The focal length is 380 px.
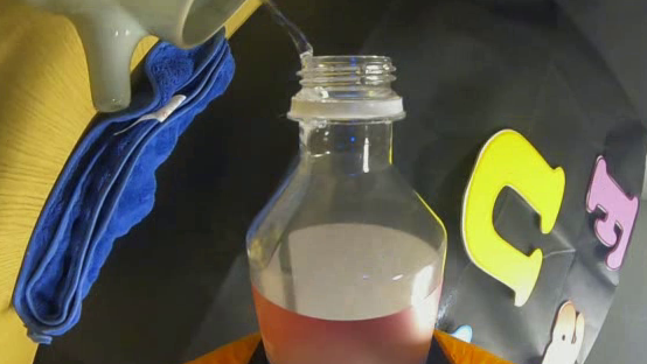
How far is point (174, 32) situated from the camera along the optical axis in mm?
72

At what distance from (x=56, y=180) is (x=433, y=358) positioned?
0.27m

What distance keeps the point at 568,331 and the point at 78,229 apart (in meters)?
1.16

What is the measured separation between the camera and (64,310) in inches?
8.75

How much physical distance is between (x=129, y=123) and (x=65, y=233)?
107 mm

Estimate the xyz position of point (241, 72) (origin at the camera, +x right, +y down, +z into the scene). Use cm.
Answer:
(-11.9, -17.6, 50.6)

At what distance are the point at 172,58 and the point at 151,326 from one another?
1.254 feet

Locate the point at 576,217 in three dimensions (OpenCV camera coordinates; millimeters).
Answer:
(640, 107, 794)

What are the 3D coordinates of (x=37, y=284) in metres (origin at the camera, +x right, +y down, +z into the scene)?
(-0.219, 0.089, 0.213)

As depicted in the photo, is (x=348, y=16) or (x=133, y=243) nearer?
(x=133, y=243)

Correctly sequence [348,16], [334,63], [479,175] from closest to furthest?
[334,63], [348,16], [479,175]

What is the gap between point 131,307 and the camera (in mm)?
429

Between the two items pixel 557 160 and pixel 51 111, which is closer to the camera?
pixel 51 111

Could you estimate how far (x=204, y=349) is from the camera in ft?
1.48

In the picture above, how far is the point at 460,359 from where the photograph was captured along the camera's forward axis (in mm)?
105

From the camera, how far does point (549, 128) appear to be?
2.102ft

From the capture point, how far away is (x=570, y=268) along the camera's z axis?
2.698 ft

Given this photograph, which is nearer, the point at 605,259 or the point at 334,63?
the point at 334,63

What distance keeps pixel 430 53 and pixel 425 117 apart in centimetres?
11.6

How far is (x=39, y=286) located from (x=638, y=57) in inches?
48.46

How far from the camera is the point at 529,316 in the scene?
74.2cm

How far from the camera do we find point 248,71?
0.51 m

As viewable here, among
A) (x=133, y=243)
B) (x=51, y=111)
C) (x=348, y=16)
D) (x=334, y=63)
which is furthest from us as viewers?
(x=348, y=16)
